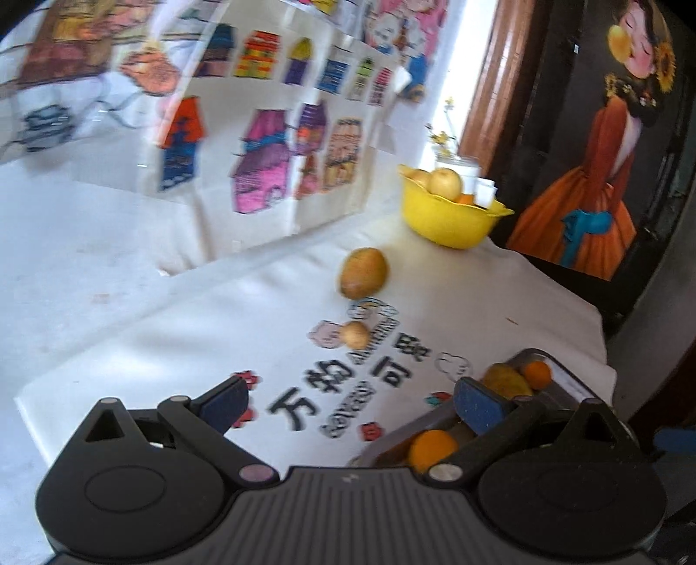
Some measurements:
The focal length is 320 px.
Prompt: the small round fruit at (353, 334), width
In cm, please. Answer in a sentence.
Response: The real width of the small round fruit at (353, 334) is roughly 2.9 cm.

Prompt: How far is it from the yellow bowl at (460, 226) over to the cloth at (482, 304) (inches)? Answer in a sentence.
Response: distance from the yellow bowl at (460, 226) to the cloth at (482, 304) is roughly 5.8 in

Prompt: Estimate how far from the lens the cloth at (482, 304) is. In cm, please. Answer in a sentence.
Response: The camera is separated from the cloth at (482, 304) by 43.5 cm.

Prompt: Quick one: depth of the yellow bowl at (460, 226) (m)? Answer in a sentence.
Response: The range from the camera to the yellow bowl at (460, 226) is 0.505 m.

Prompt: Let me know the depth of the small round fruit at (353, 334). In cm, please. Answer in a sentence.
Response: The range from the camera to the small round fruit at (353, 334) is 29.9 cm.

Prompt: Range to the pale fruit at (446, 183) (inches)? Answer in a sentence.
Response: The camera sees the pale fruit at (446, 183) at a depth of 17.8 in.

